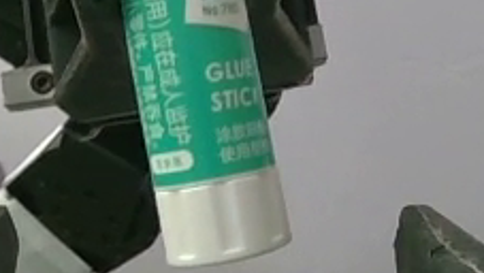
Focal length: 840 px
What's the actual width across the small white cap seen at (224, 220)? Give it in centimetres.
Approximately 1.1 cm.
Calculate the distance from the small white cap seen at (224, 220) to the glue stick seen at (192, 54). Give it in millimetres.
Approximately 24 mm.
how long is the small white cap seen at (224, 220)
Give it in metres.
Approximately 0.018 m.
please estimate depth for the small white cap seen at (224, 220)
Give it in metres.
Approximately 0.117 m.
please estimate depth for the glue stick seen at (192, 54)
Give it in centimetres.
Approximately 11.7 cm.
